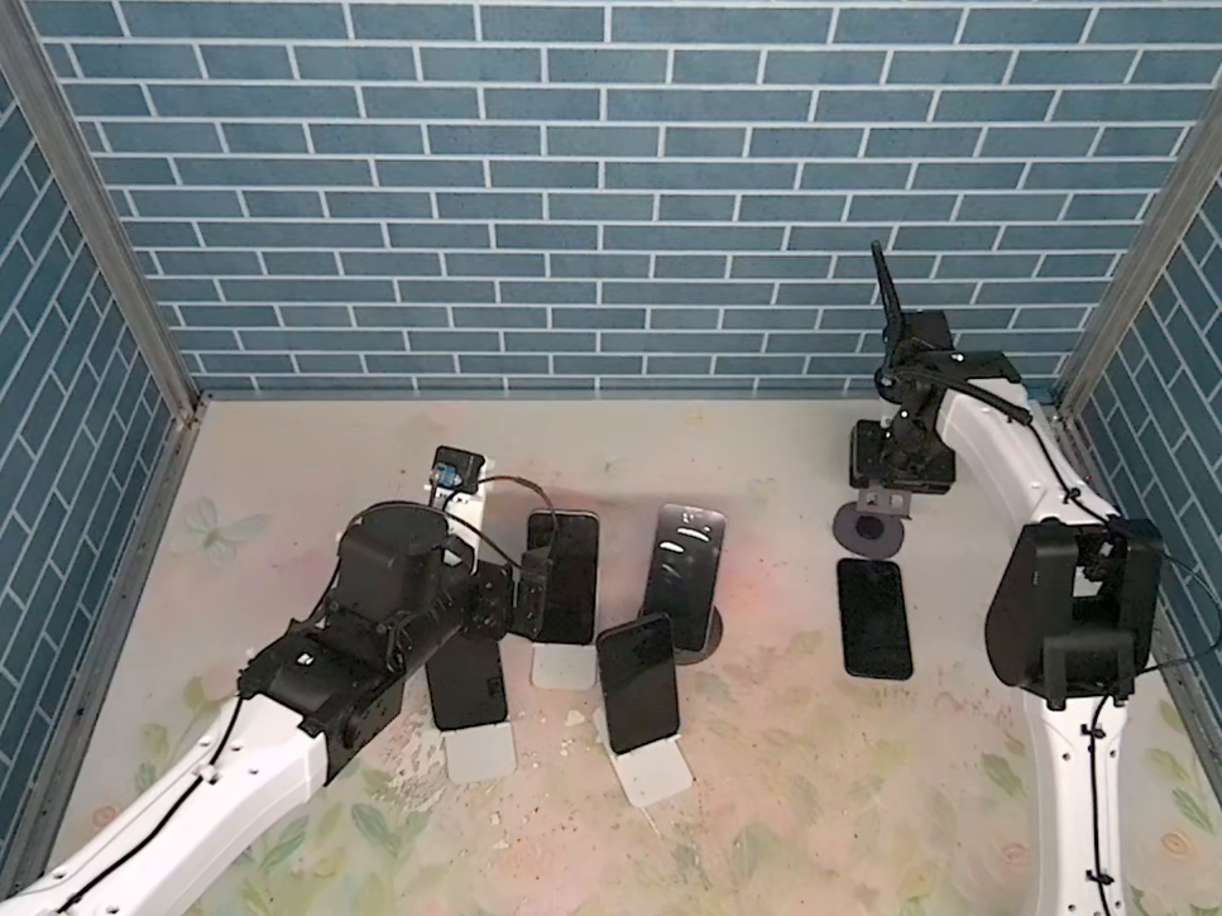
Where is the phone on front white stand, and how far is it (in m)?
(642, 720), 0.886 m
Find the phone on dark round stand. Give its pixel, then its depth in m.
(686, 567), 0.952 m
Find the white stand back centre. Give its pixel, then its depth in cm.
(568, 666), 97.8 cm
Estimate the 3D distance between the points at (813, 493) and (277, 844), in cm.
71.3
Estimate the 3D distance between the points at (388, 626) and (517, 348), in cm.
69.0
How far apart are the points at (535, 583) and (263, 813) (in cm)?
26.8
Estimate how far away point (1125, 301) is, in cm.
114.7
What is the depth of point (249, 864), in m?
0.853
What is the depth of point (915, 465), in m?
0.940
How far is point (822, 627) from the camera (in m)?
1.027
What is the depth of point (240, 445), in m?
1.208
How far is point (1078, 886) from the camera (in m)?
0.661
